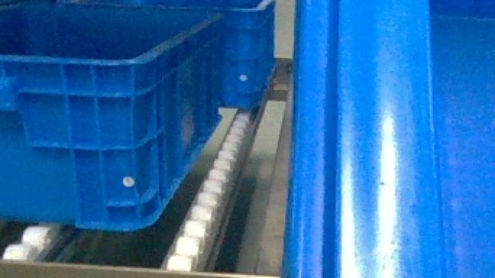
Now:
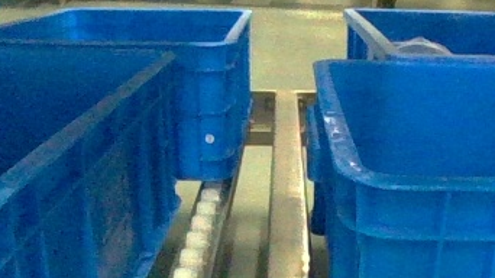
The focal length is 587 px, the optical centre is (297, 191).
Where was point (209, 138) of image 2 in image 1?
[243, 77]
